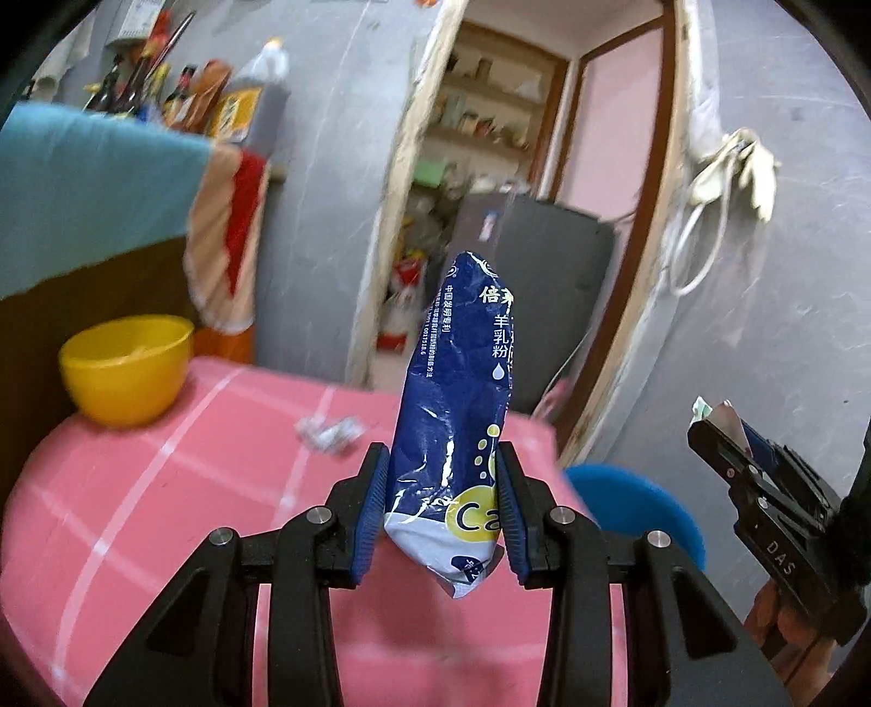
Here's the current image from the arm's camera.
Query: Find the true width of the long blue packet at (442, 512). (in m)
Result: 0.039 m or so.
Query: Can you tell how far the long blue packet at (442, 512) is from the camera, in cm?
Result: Roughly 10.3 cm from the viewpoint.
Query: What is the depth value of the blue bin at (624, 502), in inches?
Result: It's roughly 17.8 in from the lens.
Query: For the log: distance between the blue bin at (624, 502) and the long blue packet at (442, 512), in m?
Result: It's about 0.495 m.
